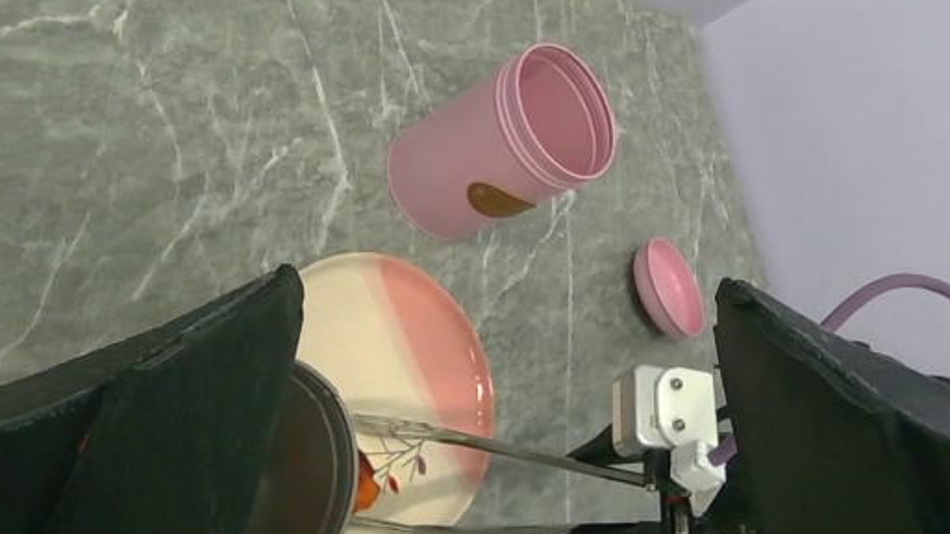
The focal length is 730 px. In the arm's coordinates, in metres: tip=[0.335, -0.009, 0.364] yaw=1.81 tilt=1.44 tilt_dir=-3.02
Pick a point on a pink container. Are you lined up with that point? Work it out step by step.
Pink container: pixel (526, 136)
Where the gripper would land if lowered vertically: (74, 474)
Offset right in the image ~ 0.177 m
Offset up in the image ~ 0.223 m
Image right, in the arm's axes = (cos(yaw), sin(yaw)) = (cos(1.81), sin(1.81)) = (-0.237, 0.972)
Image up, in the arm's axes = (-sin(yaw), cos(yaw)) = (-0.972, -0.237)
Move = offset right * image right + offset up * image up = 0.177 * (-0.237, 0.972) + 0.223 * (-0.972, -0.237) = (-0.259, 0.119) m
Goal = tip + move = (0.335, -0.009) + (-0.259, 0.119) = (0.076, 0.110) m
Length of the move = sqrt((-0.259)**2 + 0.119**2) = 0.285 m
Lined up (within 0.02 m)? 0.285 >= 0.02, so no
